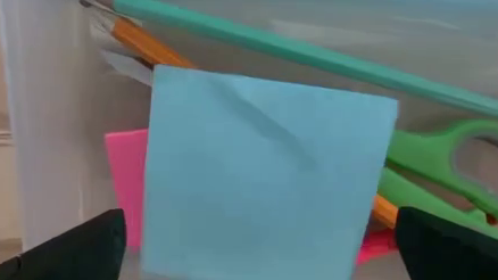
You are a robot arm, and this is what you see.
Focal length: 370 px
<question>How far is the light blue square notepad at pixel (265,158) in front of your fingers, counting only the gripper's forward direction (centimetres)?</question>
<answer>1.5 centimeters</answer>
<question>Determine whether the gripper is lined up with the light blue square notepad at pixel (265,158) to a tolerance of 3.4 centimeters.</question>
<answer>yes</answer>
